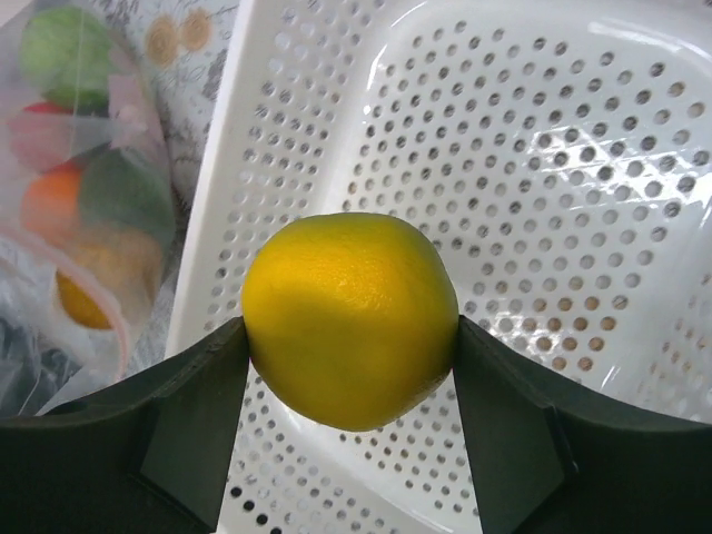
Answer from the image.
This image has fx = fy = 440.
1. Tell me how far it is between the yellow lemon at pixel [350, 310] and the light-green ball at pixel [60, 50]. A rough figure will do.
~34 centimeters
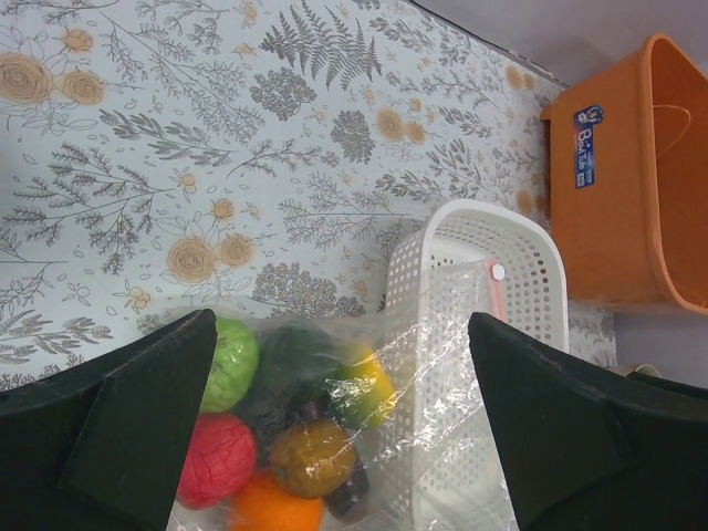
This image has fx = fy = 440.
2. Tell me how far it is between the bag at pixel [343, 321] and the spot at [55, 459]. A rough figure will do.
~32 centimeters
